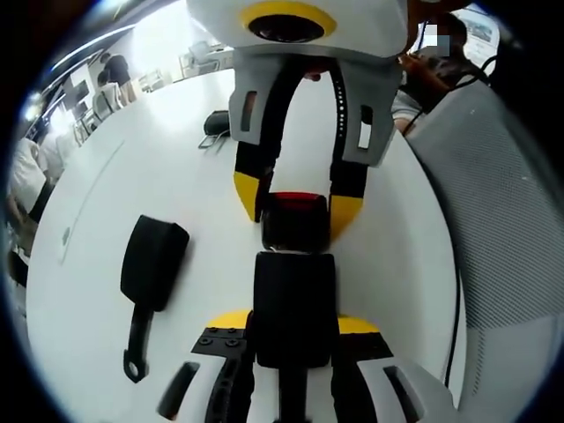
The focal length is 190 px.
**Question:** What's the depth to point <415, 144> (centimetres)?
**Answer:** Looks like 23.6 cm.

**Question:** What's the depth to point <204, 213> (centimetres)?
**Answer:** Looks like 16.3 cm.

**Question:** What's the depth to point <374, 365> (centimetres)?
**Answer:** Looks like 5.0 cm.

**Question:** What's the depth to point <389, 132> (centimetres)?
**Answer:** Looks like 8.4 cm.

**Question:** What's the depth to point <391, 171> (centimetres)?
**Answer:** Looks like 20.0 cm.

**Question:** What's the depth to point <387, 254> (centimetres)?
**Answer:** Looks like 14.8 cm.

